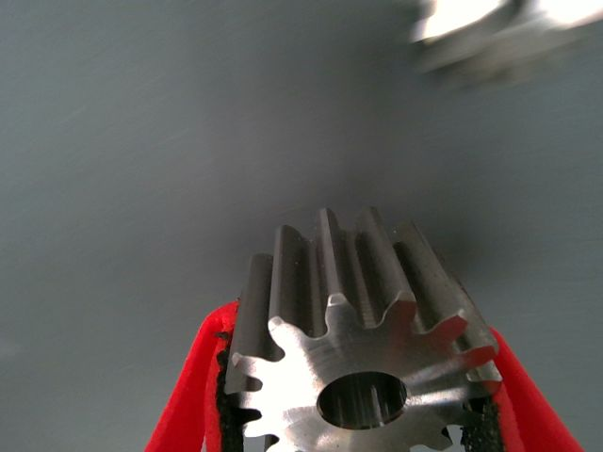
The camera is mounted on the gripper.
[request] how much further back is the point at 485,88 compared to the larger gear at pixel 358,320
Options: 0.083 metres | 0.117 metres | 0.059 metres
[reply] 0.059 metres
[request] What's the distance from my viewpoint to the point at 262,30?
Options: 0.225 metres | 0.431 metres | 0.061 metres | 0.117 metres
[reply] 0.117 metres
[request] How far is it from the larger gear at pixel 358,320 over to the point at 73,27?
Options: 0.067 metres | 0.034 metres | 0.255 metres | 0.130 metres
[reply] 0.130 metres
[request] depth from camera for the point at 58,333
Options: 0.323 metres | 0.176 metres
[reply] 0.176 metres
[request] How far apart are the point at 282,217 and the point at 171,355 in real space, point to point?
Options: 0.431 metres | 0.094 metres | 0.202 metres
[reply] 0.094 metres
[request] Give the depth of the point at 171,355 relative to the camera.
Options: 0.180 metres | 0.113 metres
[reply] 0.180 metres
